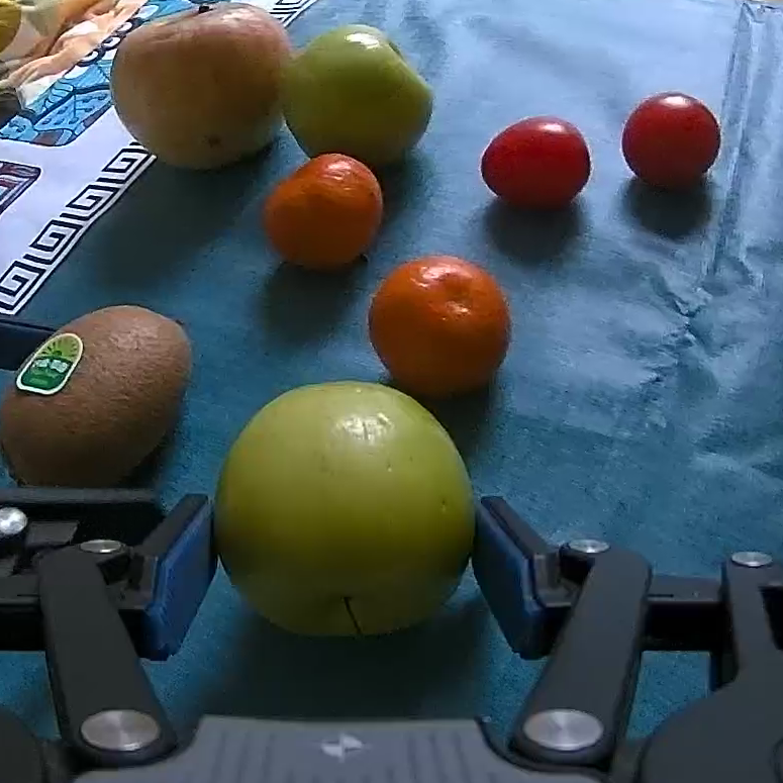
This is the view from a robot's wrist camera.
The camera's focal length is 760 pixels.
Not the length, the width: how wide is the green apple at [341, 494]? Tell me briefly. -> The green apple at [341, 494]: about 4.6 cm.
